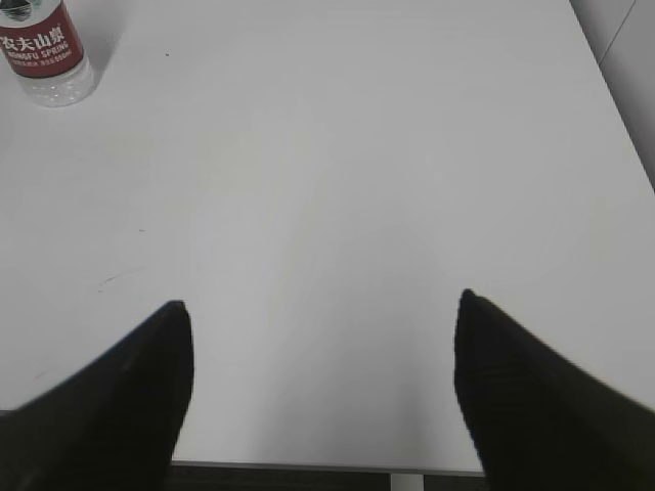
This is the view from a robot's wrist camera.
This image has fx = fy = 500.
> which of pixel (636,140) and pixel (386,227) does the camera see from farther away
Pixel (636,140)
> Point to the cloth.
I can't find the cloth in this picture.
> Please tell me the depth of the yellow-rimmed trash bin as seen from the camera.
I don't see the yellow-rimmed trash bin anywhere in the frame.
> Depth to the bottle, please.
39.9 centimeters
